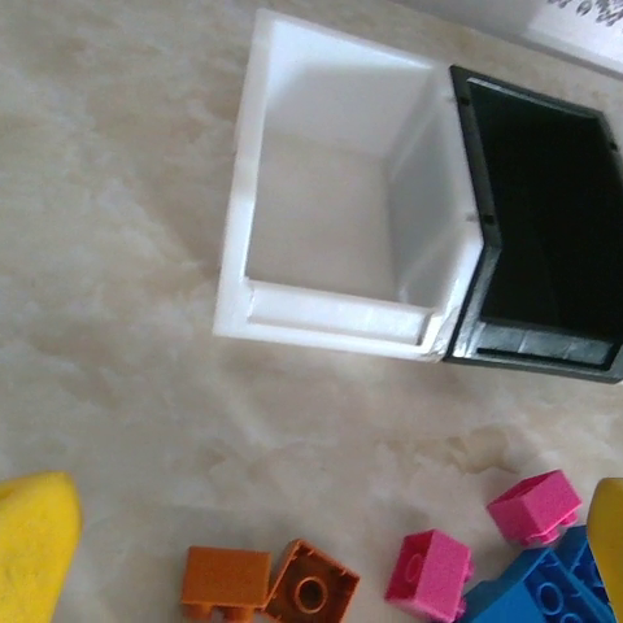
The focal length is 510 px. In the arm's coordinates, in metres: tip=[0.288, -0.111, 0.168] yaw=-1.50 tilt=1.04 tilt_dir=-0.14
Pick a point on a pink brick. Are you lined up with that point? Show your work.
Pink brick: pixel (430, 571)
Where the gripper would land, going straight down: (223, 563)
Offset right in the image ≈ 0.087 m
Offset up in the image ≈ 0.000 m
Image right, in the arm's axes = (cos(yaw), sin(yaw)) = (cos(-1.50), sin(-1.50)) = (0.071, -0.997)
Image up, in the arm's axes = (-sin(yaw), cos(yaw)) = (0.997, 0.071)
Move = offset right · image right + offset up · image up = 0.087 · (0.071, -0.997) + 0.000 · (0.997, 0.071) = (0.006, -0.087) m
Target = tip + move = (0.288, -0.111) + (0.006, -0.087) = (0.294, -0.198) m
Length of the move = √(0.006² + (-0.087)²) = 0.087 m
Lined up (within 0.02 m)? 0.087 ≥ 0.02, so no
